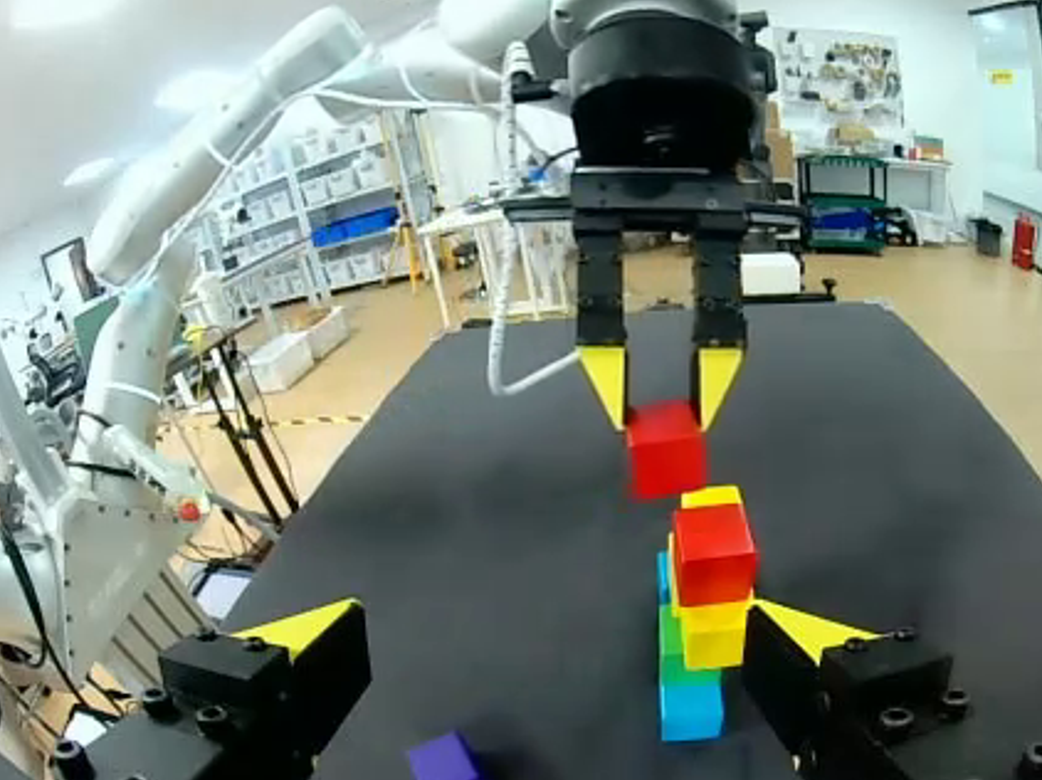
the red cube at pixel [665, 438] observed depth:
211mm
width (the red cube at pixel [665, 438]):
31mm
